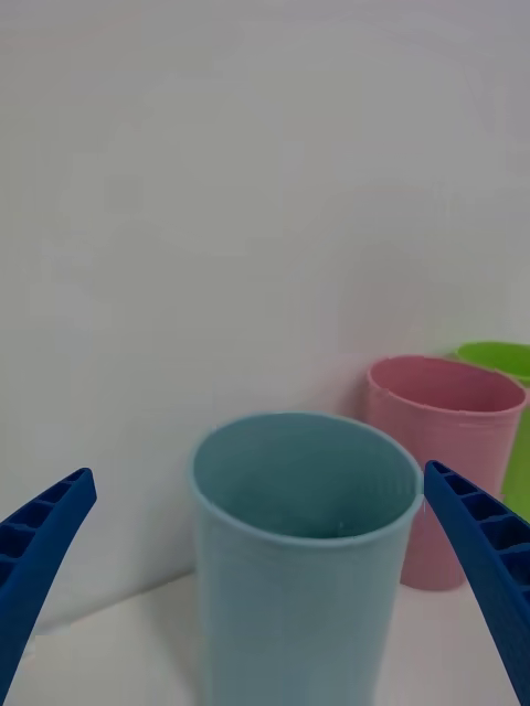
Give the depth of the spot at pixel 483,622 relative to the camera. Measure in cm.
43.5 cm
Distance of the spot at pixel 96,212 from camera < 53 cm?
Yes
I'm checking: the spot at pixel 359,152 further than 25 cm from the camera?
Yes
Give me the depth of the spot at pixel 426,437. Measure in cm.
42.0 cm
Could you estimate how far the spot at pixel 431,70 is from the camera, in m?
0.462 m
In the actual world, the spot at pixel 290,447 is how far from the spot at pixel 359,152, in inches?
12.0 in
